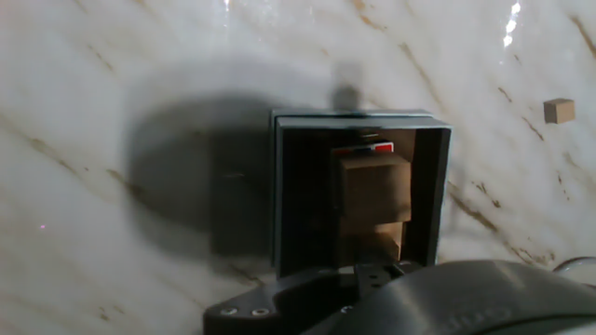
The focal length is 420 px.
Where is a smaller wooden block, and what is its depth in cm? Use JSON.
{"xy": [560, 107], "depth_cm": 42.3}
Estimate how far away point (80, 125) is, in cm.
37.7
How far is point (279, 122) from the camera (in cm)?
35.1
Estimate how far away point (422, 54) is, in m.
0.41
